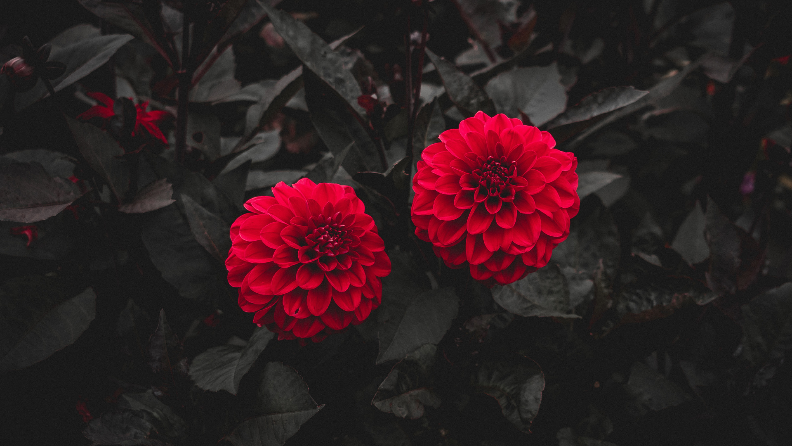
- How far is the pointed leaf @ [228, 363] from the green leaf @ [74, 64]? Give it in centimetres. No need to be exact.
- 23 centimetres.
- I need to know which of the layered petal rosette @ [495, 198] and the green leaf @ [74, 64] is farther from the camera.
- The green leaf.
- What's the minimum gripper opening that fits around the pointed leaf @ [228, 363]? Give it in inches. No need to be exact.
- 1 inch.
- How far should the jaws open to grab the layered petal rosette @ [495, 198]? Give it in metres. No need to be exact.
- 0.09 metres.
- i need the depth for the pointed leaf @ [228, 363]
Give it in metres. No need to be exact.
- 0.31 metres.
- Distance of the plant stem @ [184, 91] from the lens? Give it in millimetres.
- 344 millimetres.
